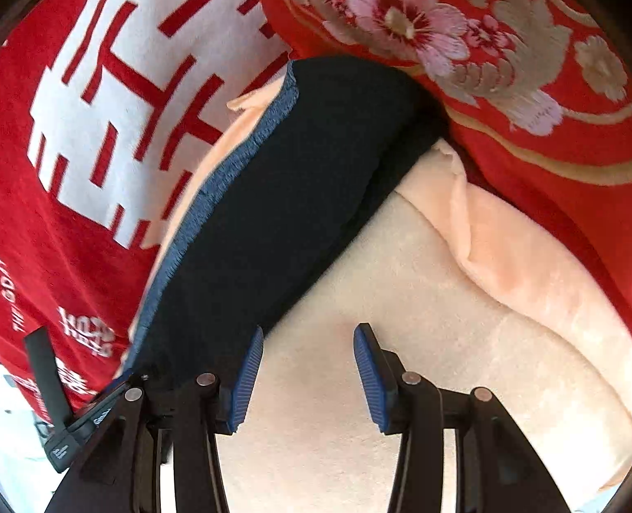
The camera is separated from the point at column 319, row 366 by 5 in.
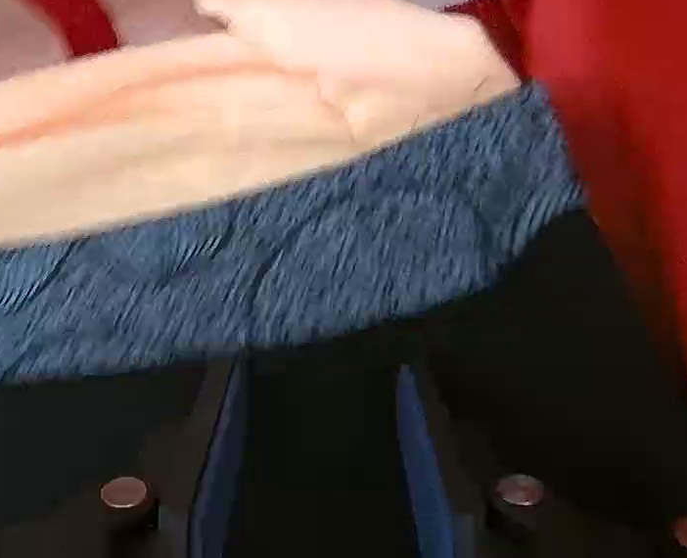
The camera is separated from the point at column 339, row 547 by 4 in.
